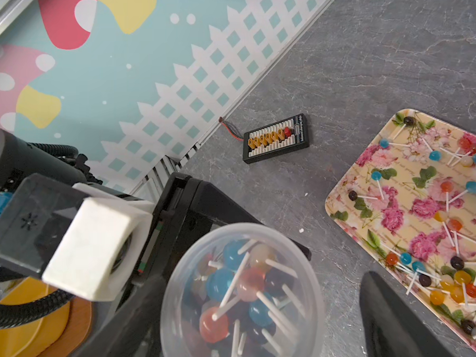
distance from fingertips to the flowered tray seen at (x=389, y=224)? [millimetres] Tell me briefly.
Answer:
361 mm from the fingertips.
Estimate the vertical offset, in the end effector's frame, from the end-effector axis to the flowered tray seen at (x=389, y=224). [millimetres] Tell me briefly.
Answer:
You'd move 187 mm down.
